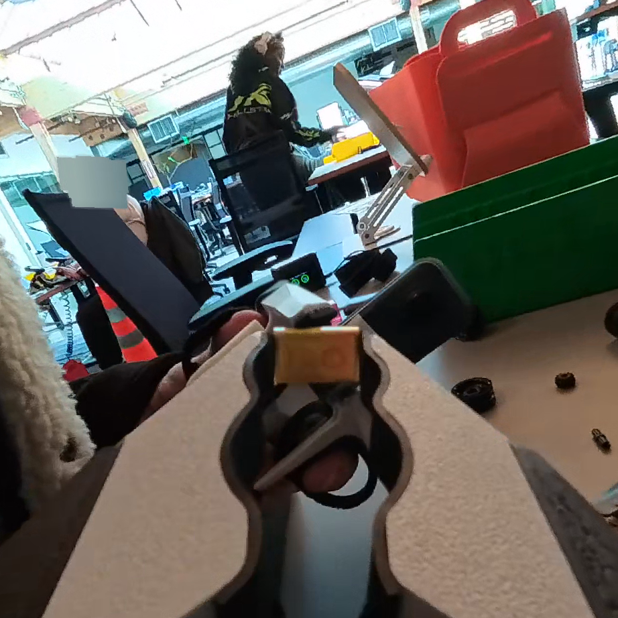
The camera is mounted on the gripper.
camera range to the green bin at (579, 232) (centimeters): 48.6
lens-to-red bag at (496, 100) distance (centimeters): 100.5
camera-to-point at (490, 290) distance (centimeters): 51.9
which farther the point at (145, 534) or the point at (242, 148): point at (242, 148)
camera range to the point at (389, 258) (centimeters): 81.0
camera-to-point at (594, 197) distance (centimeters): 47.1
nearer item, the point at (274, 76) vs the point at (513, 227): point at (513, 227)
